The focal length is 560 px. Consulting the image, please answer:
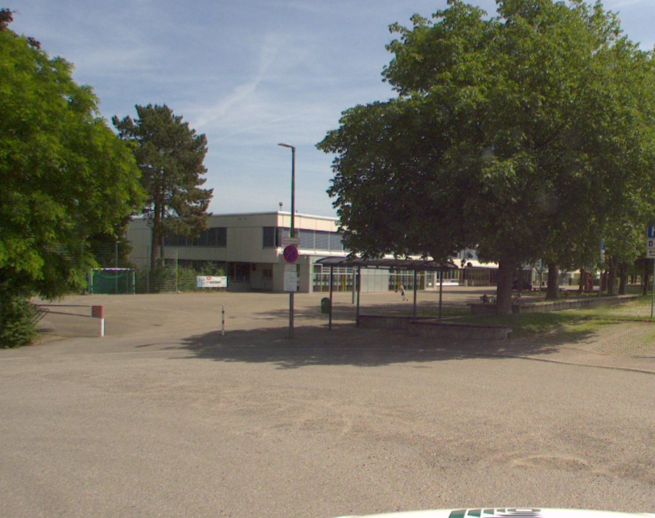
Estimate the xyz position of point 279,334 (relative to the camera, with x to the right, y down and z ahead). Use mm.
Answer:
(-1423, 2573, 20453)

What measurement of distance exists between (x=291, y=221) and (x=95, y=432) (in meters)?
54.1

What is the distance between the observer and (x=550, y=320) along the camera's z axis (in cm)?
1734

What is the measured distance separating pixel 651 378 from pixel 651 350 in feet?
13.3

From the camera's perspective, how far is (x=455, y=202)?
1457cm

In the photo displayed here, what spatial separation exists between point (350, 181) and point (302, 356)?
6774 mm

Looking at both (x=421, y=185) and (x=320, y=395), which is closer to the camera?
(x=320, y=395)

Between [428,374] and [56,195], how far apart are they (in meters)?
16.6

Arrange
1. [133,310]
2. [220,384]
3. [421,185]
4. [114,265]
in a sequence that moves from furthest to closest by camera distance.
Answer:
[114,265]
[133,310]
[421,185]
[220,384]

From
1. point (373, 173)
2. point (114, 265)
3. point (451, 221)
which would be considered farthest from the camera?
point (114, 265)

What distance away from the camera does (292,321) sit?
26.0 metres

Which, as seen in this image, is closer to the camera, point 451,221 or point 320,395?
point 320,395

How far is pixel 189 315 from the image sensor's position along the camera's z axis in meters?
29.3

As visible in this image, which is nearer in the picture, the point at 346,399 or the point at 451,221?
the point at 346,399

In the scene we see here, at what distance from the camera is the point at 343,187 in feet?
64.1

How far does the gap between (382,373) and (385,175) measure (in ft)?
22.9

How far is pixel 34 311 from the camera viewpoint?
1990 cm

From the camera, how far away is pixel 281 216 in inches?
2387

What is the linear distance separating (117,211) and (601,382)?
54.0 feet

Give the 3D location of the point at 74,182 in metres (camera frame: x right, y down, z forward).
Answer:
(-7.14, -2.18, 19.96)

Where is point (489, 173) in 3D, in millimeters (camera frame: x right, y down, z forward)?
(3685, -1943, 12428)

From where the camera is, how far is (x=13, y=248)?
1811cm

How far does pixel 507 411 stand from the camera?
6878 millimetres
